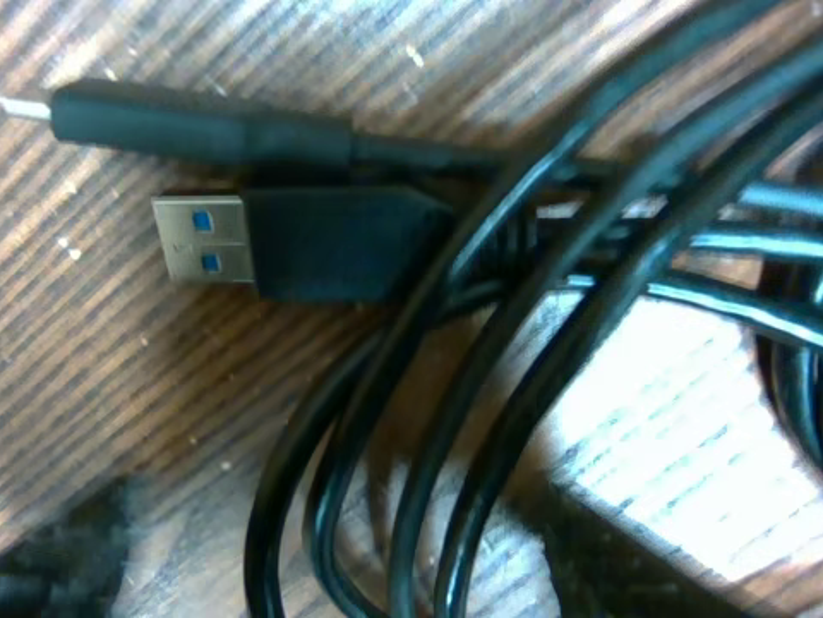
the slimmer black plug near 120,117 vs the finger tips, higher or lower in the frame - higher
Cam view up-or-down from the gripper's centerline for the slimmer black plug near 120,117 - up
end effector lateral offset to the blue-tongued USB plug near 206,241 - left 0.7 inches
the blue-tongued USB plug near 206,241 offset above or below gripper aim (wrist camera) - up 1.9 inches
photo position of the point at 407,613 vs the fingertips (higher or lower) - lower
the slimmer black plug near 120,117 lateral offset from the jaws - left 1.0 inches
